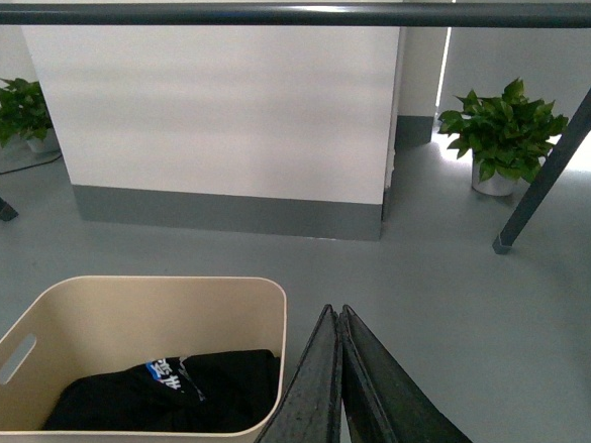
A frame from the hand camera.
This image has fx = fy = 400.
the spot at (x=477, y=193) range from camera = 1.409 metres
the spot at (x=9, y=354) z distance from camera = 0.489 metres
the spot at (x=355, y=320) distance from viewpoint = 0.090 metres
